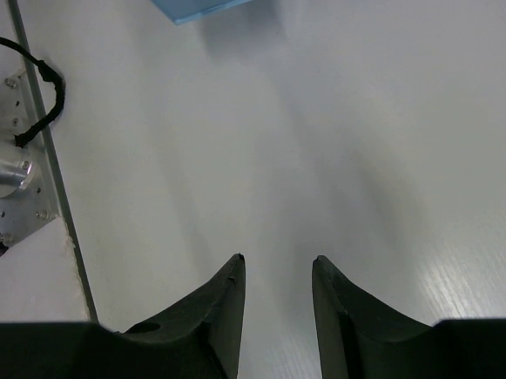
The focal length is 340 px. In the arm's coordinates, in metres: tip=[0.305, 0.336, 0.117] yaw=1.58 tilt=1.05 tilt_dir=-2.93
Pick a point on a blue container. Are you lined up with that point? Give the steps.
Blue container: pixel (178, 15)
Spot straight below the gripper: (335, 264)
Offset right in the image ≈ -0.089 m
Offset up in the image ≈ 0.176 m
Image right, in the arm's axes = (cos(yaw), sin(yaw)) = (cos(1.58), sin(1.58)) = (-0.009, 1.000)
Image up, in the arm's axes = (-sin(yaw), cos(yaw)) = (-1.000, -0.009)
Move = offset right × image right + offset up × image up = -0.089 × (-0.009, 1.000) + 0.176 × (-1.000, -0.009) = (-0.175, -0.091) m
Goal = tip + move = (0.305, 0.336) + (-0.175, -0.091) = (0.130, 0.245) m
Length of the move = √((-0.175)² + (-0.091)²) = 0.197 m
Lined up (within 0.02 m)? 0.197 ≥ 0.02, so no
